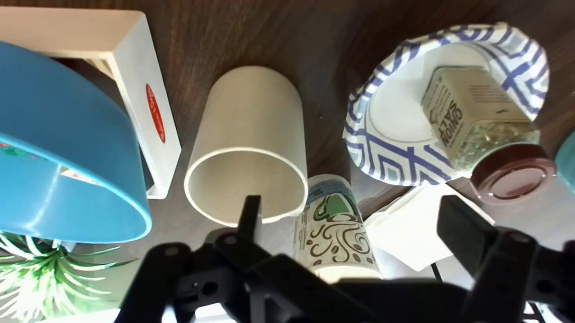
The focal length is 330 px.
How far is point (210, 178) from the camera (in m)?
0.239
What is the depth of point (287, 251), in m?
0.476
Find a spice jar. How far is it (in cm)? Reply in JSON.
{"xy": [481, 117], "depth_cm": 21.2}
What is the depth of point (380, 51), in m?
0.254
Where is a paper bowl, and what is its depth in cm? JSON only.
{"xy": [399, 121], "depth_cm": 29.6}
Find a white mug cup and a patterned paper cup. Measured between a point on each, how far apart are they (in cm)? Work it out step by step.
White mug cup: at (254, 114), depth ≈ 21.2 cm
Patterned paper cup: at (337, 229), depth ≈ 28.8 cm
Difference across the image ≈ 11.0 cm
Depth difference = 28.8 − 21.2 = 7.6 cm
Total distance = √(difference across the image² + depth difference²) = √(11.0² + 7.6²) = 13.4 cm
